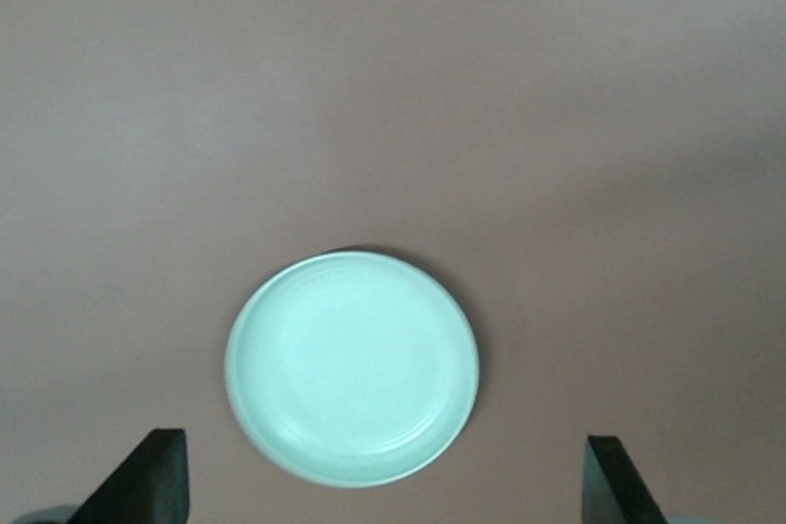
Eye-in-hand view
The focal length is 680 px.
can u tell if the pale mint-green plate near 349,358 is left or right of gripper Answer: left
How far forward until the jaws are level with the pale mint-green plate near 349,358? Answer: 0.390 metres
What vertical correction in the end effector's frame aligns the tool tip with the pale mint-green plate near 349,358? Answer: down: 0.093 metres
